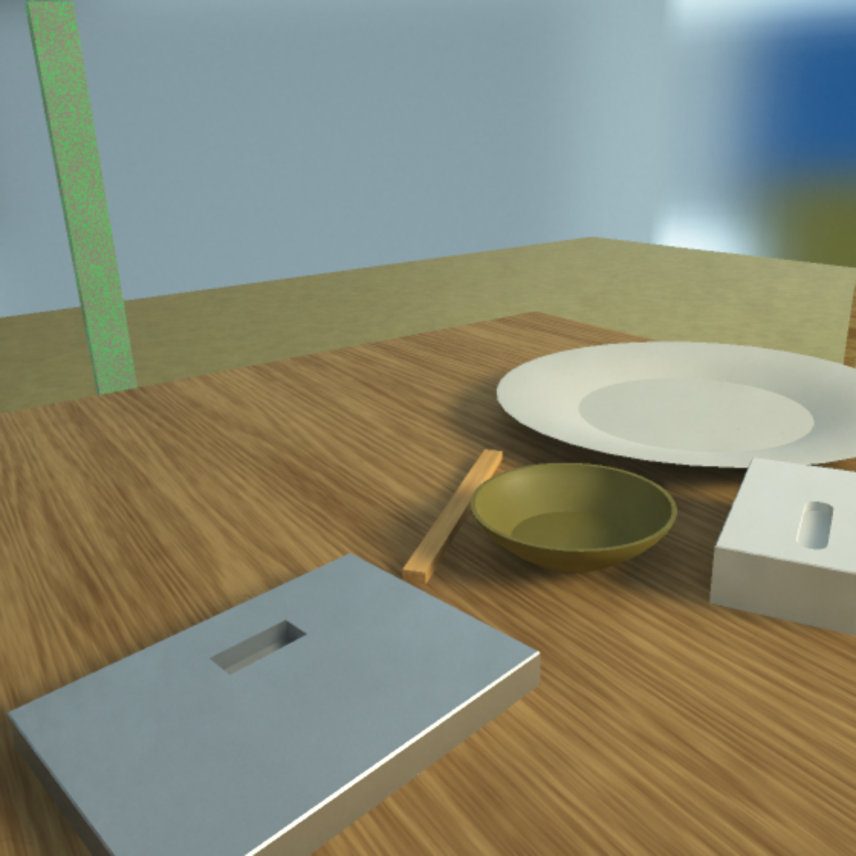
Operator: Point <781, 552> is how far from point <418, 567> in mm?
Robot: 129
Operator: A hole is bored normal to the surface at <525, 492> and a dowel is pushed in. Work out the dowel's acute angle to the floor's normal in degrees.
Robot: 46
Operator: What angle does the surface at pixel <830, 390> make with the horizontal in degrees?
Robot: 15
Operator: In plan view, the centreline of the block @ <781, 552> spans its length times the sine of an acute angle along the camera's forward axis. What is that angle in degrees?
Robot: 62
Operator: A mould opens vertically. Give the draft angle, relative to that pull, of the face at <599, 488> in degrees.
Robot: 42
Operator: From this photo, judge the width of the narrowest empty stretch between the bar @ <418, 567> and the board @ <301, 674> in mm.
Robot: 13
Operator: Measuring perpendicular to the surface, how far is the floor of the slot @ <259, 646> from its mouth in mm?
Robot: 7
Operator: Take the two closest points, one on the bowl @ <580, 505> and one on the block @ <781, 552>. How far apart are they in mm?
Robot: 17
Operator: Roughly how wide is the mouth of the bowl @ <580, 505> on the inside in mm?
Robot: 76
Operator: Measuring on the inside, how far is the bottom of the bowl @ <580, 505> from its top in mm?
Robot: 16
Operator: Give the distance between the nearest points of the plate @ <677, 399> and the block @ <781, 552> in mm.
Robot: 5
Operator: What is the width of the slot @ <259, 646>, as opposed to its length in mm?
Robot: 12
